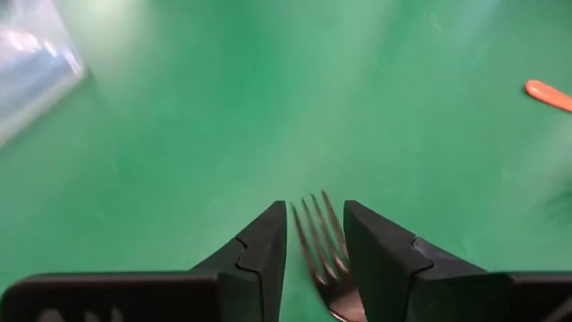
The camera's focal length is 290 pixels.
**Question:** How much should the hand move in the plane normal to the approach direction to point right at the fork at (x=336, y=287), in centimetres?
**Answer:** 1.5 cm right and 5.9 cm down.

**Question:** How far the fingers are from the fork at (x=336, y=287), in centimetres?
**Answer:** 6.7 cm.

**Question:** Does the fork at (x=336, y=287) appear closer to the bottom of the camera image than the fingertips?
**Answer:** Yes.

